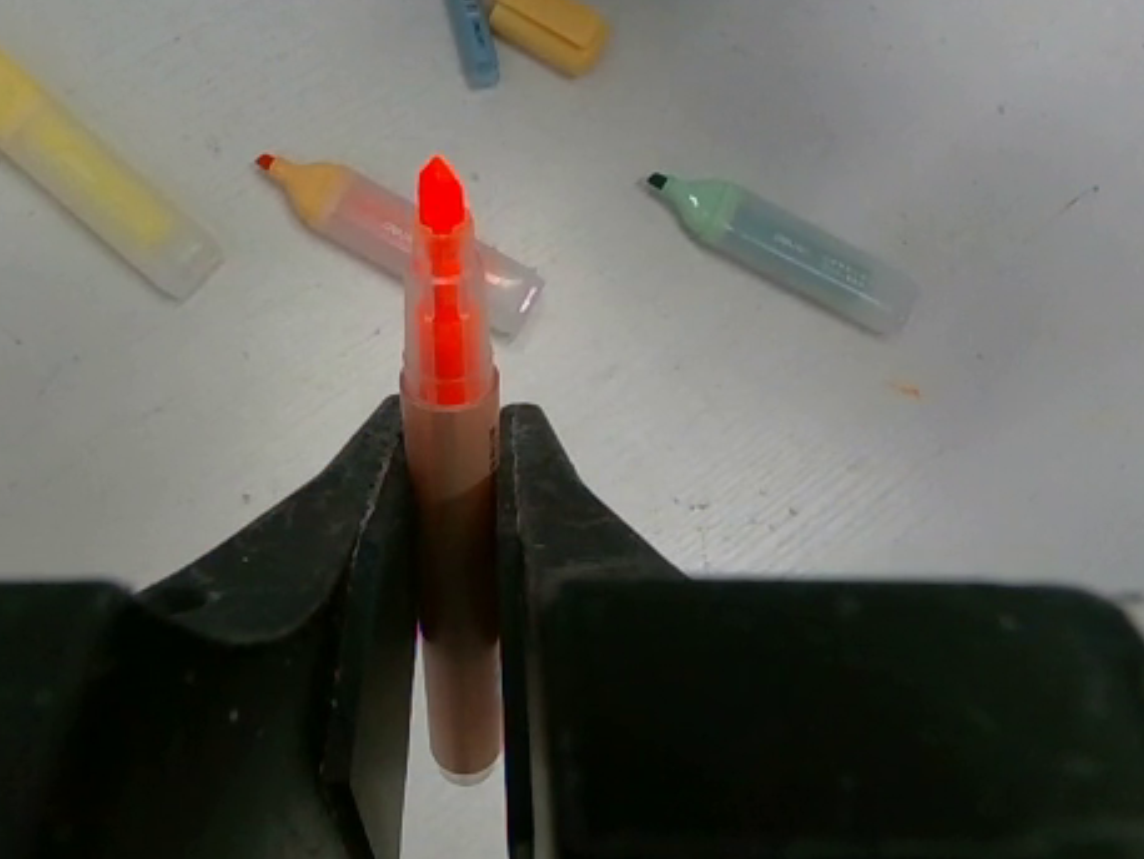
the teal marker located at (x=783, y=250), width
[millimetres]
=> I'd put it at 24 millimetres.
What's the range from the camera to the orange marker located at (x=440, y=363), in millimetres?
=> Somewhere near 106 millimetres.
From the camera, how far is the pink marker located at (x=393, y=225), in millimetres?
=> Close to 322 millimetres.
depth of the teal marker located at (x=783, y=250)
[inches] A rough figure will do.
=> 14 inches.
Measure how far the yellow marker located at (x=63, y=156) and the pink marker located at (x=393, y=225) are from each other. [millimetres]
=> Around 106 millimetres, point to point.
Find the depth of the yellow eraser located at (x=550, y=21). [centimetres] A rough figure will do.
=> It's roughly 34 centimetres from the lens.
